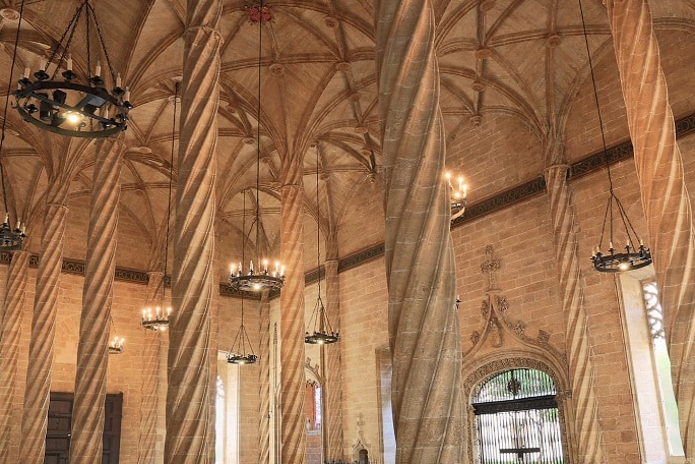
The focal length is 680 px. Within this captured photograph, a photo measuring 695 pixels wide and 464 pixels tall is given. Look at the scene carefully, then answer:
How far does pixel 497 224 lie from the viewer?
62.8ft

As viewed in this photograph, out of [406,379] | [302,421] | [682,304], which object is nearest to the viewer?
[406,379]

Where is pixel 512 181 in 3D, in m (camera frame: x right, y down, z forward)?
(4.63, -1.41, 18.88)

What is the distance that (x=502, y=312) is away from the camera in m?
18.4

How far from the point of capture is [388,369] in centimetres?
2129

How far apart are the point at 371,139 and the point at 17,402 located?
43.9 feet

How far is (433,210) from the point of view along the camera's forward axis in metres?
5.86

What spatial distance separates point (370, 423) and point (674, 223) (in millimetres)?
14310

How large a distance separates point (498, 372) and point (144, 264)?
14041 millimetres

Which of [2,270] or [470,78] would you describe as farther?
[2,270]

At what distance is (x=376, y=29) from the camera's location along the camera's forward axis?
633 cm

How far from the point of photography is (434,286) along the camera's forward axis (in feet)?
18.6

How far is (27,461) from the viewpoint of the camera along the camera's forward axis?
16.6 m

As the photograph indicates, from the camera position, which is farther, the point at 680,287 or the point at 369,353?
the point at 369,353

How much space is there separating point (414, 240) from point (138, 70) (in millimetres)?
11771

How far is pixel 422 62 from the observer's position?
614cm

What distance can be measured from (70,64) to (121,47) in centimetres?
139

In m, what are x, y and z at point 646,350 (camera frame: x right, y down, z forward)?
(6.93, 2.73, 15.66)

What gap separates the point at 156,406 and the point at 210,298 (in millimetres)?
15795

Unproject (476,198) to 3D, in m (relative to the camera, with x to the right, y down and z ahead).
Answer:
(3.79, -0.98, 19.86)

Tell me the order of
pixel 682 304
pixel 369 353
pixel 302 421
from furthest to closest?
pixel 369 353 > pixel 302 421 > pixel 682 304

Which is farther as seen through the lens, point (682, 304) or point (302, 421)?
point (302, 421)

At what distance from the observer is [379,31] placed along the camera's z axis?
6451 mm
